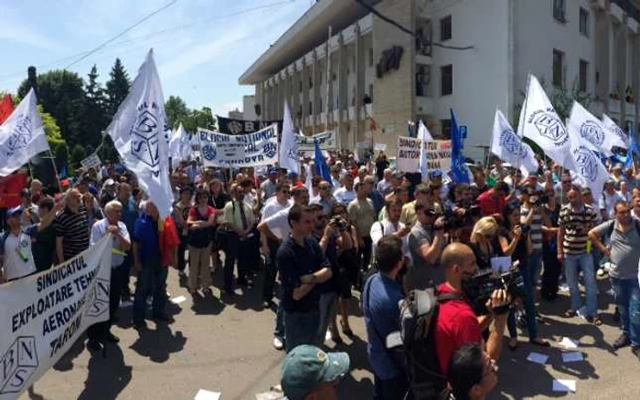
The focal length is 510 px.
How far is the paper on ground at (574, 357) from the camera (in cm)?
598.4
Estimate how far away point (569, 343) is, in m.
6.42
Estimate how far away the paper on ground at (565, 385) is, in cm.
529.5
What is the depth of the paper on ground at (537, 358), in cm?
596.7
